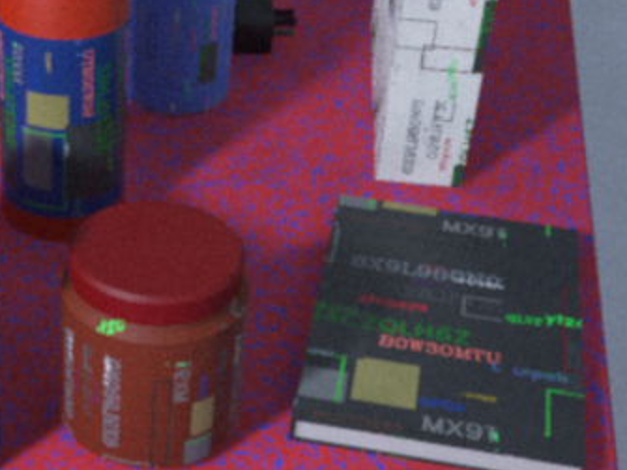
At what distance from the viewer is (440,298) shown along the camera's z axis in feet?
2.419

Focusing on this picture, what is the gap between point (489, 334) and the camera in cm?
71.7

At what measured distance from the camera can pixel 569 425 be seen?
667mm

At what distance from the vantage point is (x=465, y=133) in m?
0.829

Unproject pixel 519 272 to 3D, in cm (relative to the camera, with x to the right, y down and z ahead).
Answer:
(10.5, 1.9, 76.3)

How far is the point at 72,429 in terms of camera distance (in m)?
0.634

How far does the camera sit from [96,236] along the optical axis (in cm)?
60.9

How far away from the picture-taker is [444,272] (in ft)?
2.482

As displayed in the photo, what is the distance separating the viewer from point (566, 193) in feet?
2.806

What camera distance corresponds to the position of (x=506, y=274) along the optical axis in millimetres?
761
